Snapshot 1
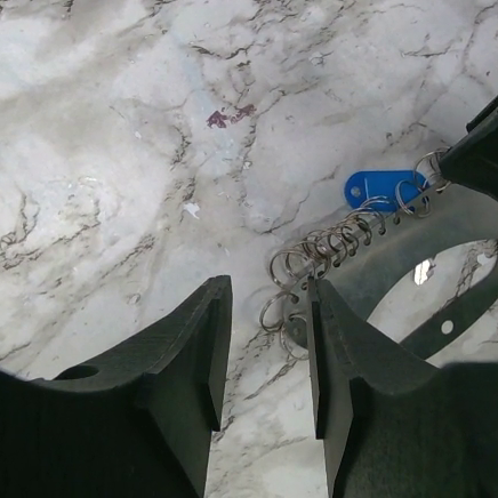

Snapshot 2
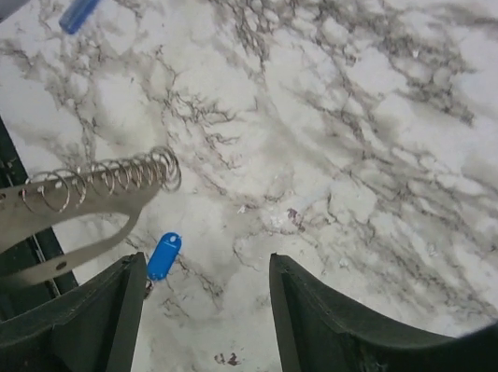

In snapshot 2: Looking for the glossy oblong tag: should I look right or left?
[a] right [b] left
[b]
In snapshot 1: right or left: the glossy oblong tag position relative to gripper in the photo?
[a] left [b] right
[b]
